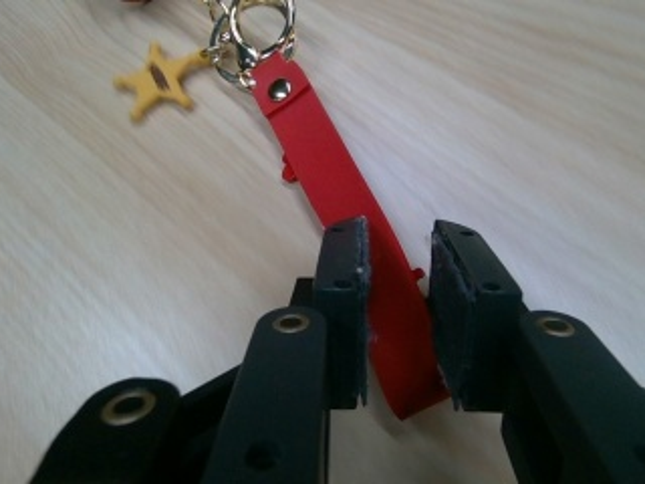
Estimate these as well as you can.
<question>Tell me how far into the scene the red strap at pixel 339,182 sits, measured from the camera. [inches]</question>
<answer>4.1in.</answer>
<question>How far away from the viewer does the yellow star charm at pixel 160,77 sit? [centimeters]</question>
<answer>14.8cm.</answer>
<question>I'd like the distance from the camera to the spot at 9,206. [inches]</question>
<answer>5.5in.</answer>
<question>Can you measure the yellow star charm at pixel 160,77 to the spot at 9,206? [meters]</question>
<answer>0.060m.</answer>
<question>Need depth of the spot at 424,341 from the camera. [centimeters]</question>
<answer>9.0cm.</answer>
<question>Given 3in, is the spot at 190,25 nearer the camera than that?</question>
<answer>No.</answer>
